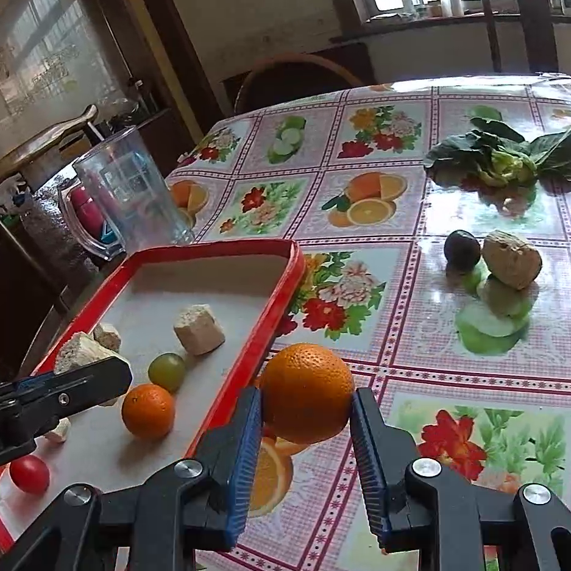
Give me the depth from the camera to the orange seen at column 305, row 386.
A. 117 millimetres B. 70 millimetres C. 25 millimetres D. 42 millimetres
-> A.
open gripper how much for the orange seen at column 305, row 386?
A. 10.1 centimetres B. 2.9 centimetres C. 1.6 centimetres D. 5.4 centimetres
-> B.
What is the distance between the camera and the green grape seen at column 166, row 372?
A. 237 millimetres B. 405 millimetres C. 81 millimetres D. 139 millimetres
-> A.
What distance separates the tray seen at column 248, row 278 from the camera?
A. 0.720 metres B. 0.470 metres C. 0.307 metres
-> C.
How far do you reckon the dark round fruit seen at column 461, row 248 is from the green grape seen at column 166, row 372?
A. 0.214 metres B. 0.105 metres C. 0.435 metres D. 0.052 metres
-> A.
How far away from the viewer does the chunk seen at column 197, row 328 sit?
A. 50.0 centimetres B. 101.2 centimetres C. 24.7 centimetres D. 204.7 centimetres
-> C.
